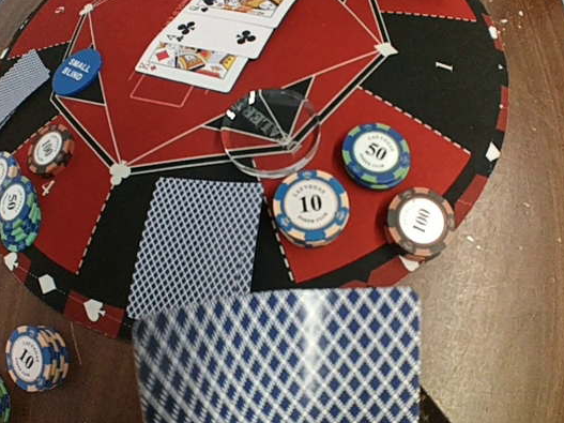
Prompt: For this image, determine the depth of the spot at pixel [239, 91]. Answer in cm. Answer in JSON.
Response: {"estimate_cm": 23.4}

Prompt: For this image, determine the depth of the spot at pixel [123, 269]. Answer in cm. Answer in JSON.
Response: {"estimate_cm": 19.8}

Prompt: For this image, determine the depth of the spot at pixel [389, 402]. Answer in cm. Answer in JSON.
Response: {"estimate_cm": 6.2}

Prompt: For this image, determine the depth of the spot at pixel [101, 155]. Answer in cm. Answer in JSON.
Response: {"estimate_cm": 22.6}

Prompt: For this image, determine the depth of the spot at pixel [254, 244]. Answer in cm. Answer in JSON.
Response: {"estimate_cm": 19.3}

Prompt: For this image, determine the depth of the spot at pixel [108, 5]. Answer in cm. Answer in JSON.
Response: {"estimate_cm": 28.5}

